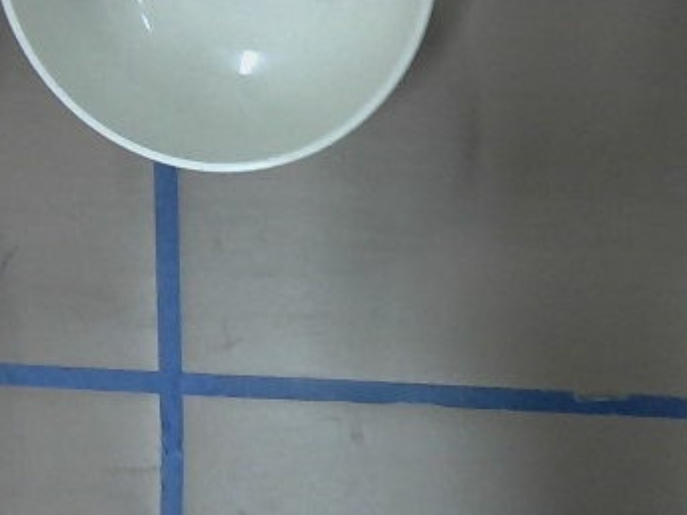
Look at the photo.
Input: If you stretched a string from the spot at pixel x=318, y=508 straight to the spot at pixel x=100, y=434, how long would it be? Tell me briefly.
Output: Approximately 102 mm.
Input: How far away does the spot at pixel x=254, y=468 sit from the point where this was shot? Tell me briefly.
Output: Roughly 419 mm from the viewpoint.
Input: how far away is the spot at pixel x=318, y=508 from the camera in this shot
Tell me briefly.
Output: About 419 mm from the camera.
Input: How far do you reckon the spot at pixel x=478, y=190 is from the spot at pixel x=254, y=468? Tell me briefly.
Output: Somewhere around 158 mm.
Input: Tell me how far into the scene the spot at pixel x=656, y=88 sits, measured from the camera. Tell me briefly.
Output: The depth is 374 mm.
Input: Camera-to-spot at pixel x=360, y=78 range? Tell me briefly.
Output: Roughly 345 mm.
Input: camera to the spot at pixel x=302, y=292 distance pls
Tell me briefly.
Output: Approximately 405 mm.
Input: Between the spot at pixel x=656, y=88 and the spot at pixel x=302, y=292, how far is it? Tell me briefly.
Output: Roughly 173 mm.
